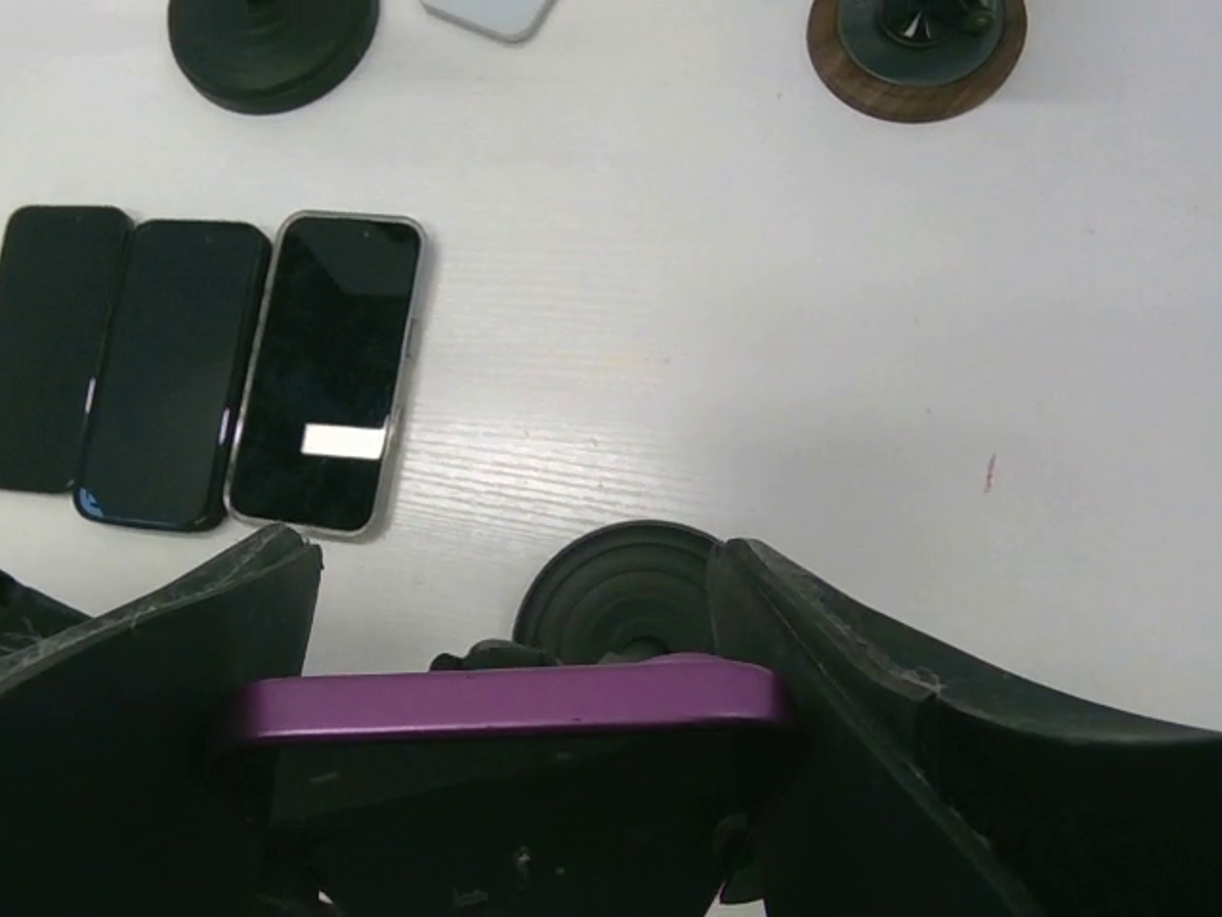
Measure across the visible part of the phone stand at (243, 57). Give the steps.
Physical size ~ 9.9 cm
Opposite edges: (174, 57), (361, 57)
Size in pixels = 361 - 174 = 187 px
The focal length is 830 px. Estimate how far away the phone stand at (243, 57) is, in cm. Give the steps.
Distance from the camera = focal length * physical size / size in pixels = 830 * 9.9 / 187 = 43.9 cm
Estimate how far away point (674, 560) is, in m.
0.34
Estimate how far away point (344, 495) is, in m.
0.37
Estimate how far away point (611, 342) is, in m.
0.37
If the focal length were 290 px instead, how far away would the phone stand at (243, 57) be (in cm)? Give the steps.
Distance from the camera = focal length * physical size / size in pixels = 290 * 9.9 / 187 = 15.4 cm
